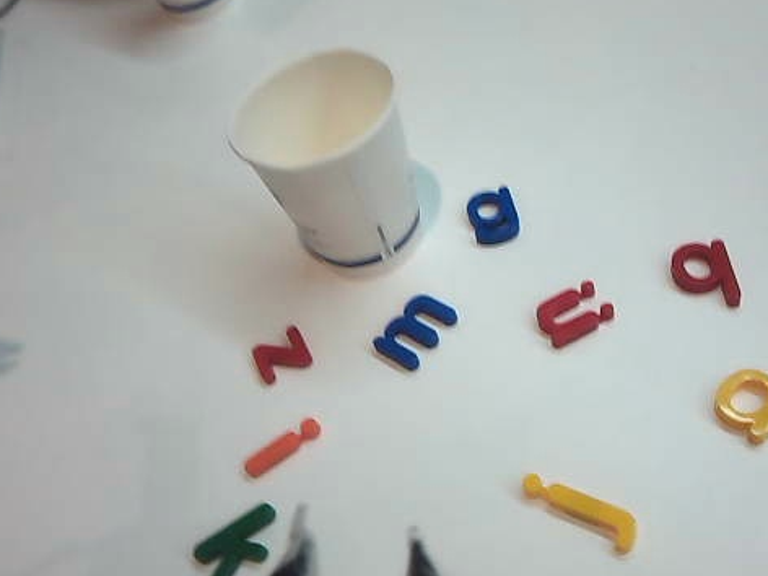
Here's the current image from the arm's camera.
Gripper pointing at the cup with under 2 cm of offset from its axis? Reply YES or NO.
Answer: NO
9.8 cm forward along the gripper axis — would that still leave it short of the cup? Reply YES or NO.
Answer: YES
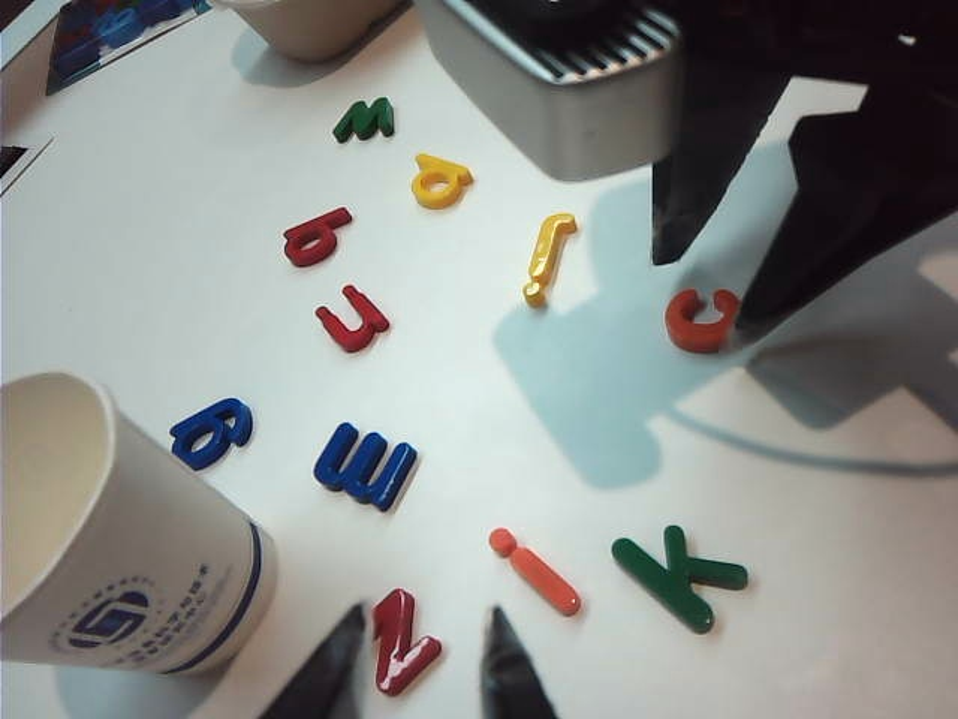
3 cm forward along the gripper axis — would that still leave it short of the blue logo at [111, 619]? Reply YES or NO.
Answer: YES
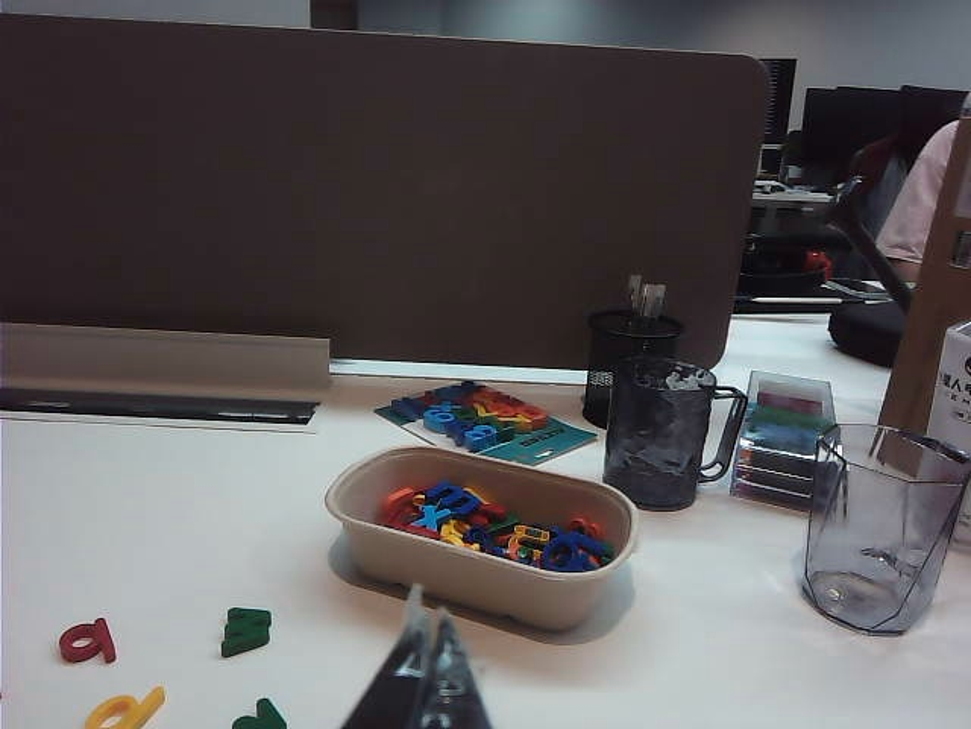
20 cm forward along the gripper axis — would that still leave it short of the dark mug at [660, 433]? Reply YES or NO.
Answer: YES
